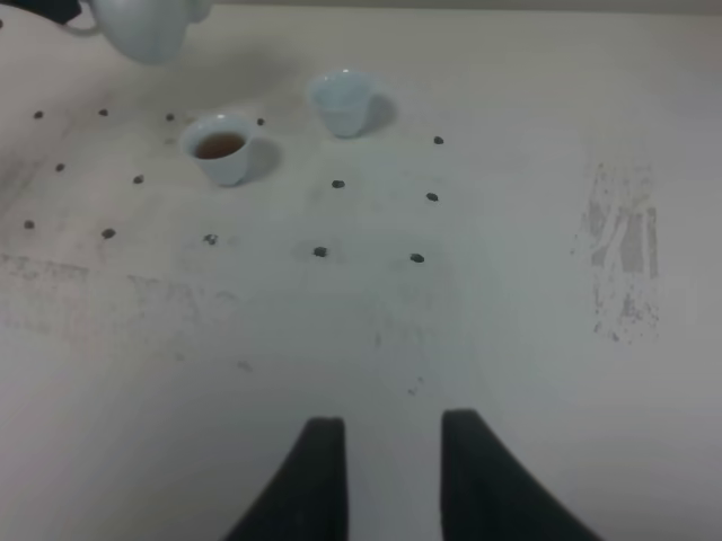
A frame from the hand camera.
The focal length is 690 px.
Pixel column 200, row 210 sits 0.548 metres from the camera.
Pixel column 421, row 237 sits 0.508 metres from the camera.
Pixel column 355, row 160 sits 0.572 metres from the camera.
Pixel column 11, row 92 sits 0.682 metres from the camera.
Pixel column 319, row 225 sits 0.526 metres from the camera.
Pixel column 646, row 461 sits 0.103 metres from the camera.
